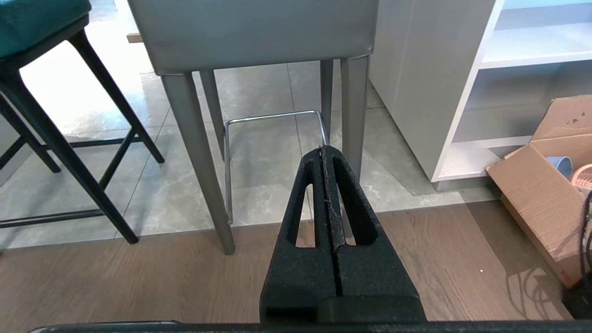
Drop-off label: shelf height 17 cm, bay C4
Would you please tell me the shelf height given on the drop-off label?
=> It is 17 cm.
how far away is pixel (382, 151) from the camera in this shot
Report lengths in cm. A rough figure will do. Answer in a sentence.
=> From the viewpoint of this photo, pixel (382, 151) is 121 centimeters away.
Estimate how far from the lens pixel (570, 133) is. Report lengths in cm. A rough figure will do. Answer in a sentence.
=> The estimated depth of pixel (570, 133) from the camera is 84 centimeters.
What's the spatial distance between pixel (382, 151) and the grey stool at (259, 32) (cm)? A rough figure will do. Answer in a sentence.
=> The real-world distance between pixel (382, 151) and the grey stool at (259, 32) is approximately 84 centimeters.
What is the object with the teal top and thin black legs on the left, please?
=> It is a stool with a teal seat.
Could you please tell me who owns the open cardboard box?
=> I'm sorry, but I can't tell who owns the box from the photo.
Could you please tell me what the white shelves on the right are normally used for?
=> They are normally used for storing or displaying things.
